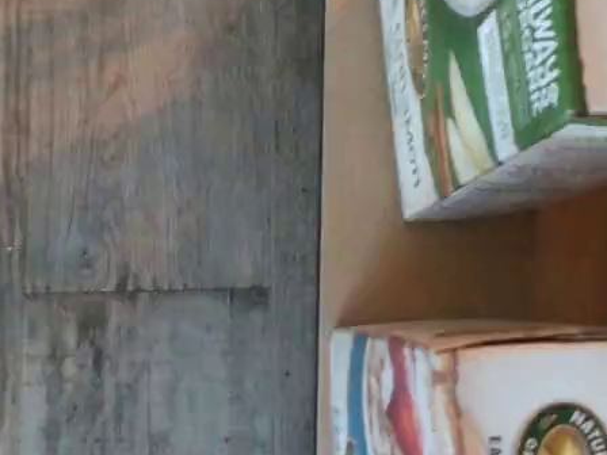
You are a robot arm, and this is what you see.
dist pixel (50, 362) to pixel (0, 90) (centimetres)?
It comes to 15.2cm.
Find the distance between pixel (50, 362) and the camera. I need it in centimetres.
Pixel (50, 362) sits about 44.2cm away.
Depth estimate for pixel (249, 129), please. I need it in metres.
0.459m from the camera.
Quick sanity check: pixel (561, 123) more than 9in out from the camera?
no
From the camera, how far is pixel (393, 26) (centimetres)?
Around 34.1cm.
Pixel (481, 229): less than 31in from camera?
yes
